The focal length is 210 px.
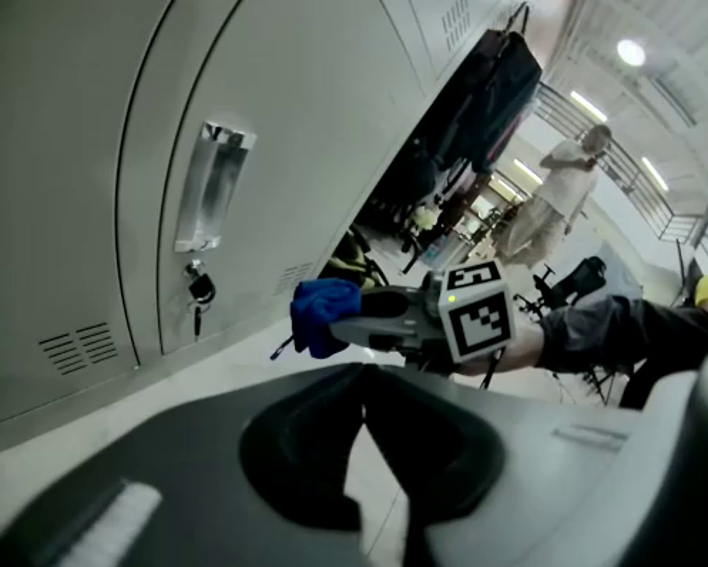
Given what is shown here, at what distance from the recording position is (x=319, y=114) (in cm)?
15.5

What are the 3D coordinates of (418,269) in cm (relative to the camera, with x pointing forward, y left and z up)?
(112.5, -34.5, 7.1)

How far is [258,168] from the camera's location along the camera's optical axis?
0.16m

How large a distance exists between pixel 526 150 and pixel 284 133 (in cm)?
476.8

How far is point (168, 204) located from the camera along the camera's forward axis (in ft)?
0.39

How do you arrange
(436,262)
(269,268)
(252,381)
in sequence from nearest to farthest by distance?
1. (269,268)
2. (252,381)
3. (436,262)

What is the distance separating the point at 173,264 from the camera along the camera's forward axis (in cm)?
15.5

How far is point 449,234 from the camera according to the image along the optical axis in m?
1.25

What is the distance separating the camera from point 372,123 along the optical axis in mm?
209

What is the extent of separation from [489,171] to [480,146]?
23.7cm

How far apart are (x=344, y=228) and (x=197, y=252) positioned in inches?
9.51

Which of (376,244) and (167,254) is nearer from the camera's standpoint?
(167,254)

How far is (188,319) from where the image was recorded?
219 mm

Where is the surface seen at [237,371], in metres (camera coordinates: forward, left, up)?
(0.332, 0.197, -0.150)

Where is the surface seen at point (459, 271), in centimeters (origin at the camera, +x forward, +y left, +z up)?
(21.3, -11.2, 1.2)

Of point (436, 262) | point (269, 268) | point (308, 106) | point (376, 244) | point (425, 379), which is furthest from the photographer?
point (436, 262)

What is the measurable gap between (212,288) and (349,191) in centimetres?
21.5

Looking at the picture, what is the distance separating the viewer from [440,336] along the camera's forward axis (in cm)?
18.9

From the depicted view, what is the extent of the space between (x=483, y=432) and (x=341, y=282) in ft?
0.70

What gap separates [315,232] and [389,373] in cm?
25.3

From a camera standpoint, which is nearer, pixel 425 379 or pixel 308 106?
pixel 425 379

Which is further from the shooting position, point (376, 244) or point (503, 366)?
point (376, 244)

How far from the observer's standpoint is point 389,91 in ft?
0.60
